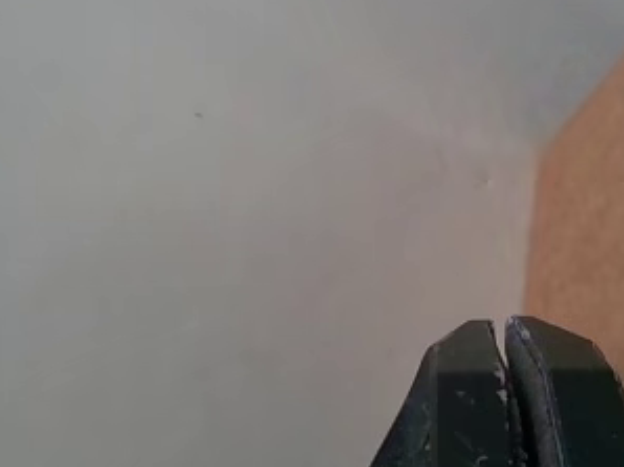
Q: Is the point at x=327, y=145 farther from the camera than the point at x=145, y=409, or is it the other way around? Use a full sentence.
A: From the camera's viewpoint, the farther of the point at x=327, y=145 and the point at x=145, y=409 is the point at x=327, y=145.
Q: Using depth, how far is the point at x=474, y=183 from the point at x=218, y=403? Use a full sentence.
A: A straight line from the point at x=474, y=183 to the point at x=218, y=403 would be 6.9 cm long.
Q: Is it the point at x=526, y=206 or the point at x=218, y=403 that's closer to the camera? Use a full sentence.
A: Between the point at x=526, y=206 and the point at x=218, y=403, the one that comes first in depth is the point at x=218, y=403.
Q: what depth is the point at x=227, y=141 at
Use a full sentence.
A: From the lens, the point at x=227, y=141 is about 13.7 cm away.
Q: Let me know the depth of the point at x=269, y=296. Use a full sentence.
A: The distance between the lens and the point at x=269, y=296 is 12.2 cm.
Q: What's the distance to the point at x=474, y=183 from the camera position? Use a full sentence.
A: The distance from the camera to the point at x=474, y=183 is 15.3 cm.
